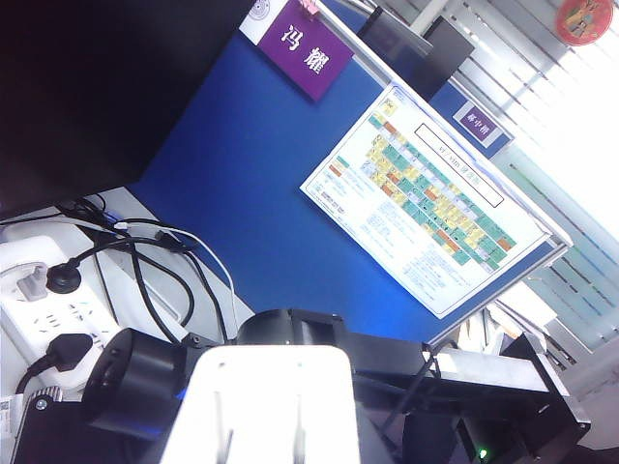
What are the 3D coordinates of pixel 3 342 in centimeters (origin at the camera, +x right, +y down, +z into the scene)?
(-32.0, 11.2, 44.8)

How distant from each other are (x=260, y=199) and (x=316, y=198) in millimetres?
101

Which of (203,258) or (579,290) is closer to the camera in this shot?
(203,258)

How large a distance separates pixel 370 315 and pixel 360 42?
1.355ft

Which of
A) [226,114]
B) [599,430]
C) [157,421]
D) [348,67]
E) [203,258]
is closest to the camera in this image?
[157,421]

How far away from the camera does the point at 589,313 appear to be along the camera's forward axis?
176.2cm

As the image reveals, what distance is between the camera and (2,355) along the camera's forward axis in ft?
1.438

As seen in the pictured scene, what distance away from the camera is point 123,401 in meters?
0.258

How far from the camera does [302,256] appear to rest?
0.726 meters

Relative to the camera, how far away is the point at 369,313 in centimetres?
71.2

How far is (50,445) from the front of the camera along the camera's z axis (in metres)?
0.308

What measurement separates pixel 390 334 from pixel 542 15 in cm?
148.2

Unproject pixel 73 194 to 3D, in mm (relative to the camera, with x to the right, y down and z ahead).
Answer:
(-247, -39, 448)

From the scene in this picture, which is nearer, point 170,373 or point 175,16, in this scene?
point 170,373

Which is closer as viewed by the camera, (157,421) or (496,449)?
(157,421)

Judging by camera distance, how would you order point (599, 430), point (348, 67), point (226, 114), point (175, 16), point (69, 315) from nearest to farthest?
point (175, 16) → point (69, 315) → point (348, 67) → point (226, 114) → point (599, 430)

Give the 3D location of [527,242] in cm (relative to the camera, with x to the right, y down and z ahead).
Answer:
(28.5, 1.2, 59.9)

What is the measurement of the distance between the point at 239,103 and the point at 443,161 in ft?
1.063

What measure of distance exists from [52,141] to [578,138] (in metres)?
1.771

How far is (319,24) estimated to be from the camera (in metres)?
0.610

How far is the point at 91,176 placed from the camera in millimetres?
441

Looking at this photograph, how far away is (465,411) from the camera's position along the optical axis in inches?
13.28

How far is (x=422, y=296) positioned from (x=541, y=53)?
1393 mm
